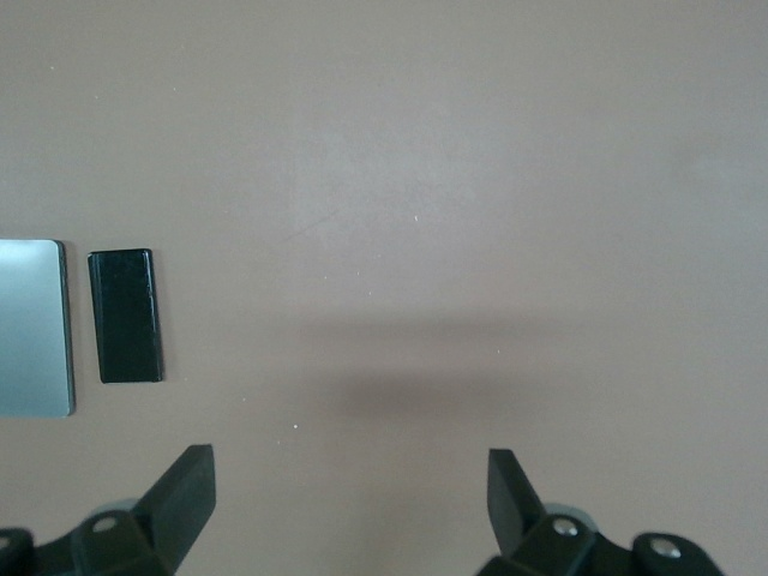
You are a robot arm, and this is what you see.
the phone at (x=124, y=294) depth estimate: 53.8 cm
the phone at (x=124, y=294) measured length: 15.6 cm
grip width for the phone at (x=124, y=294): 7.5 cm
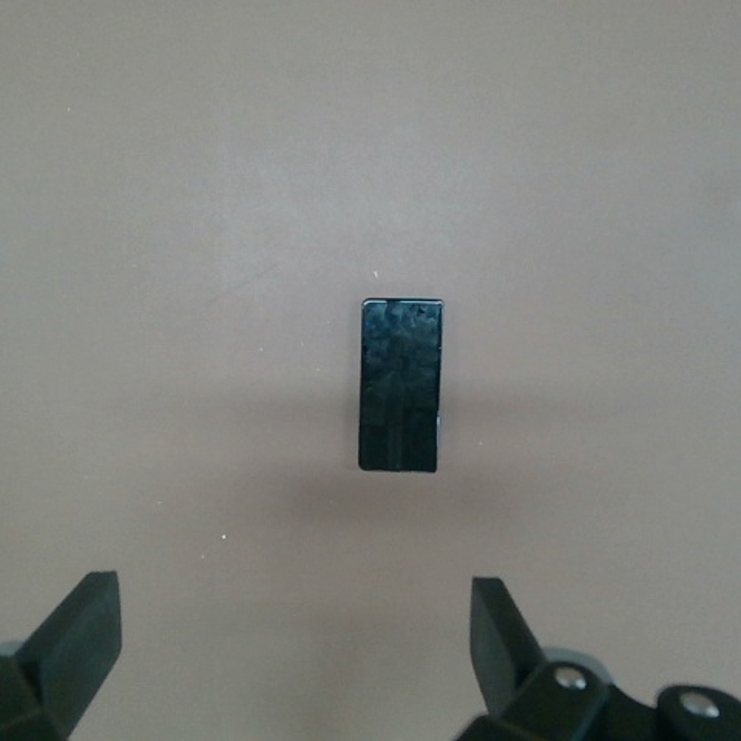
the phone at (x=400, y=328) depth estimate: 53.2 cm
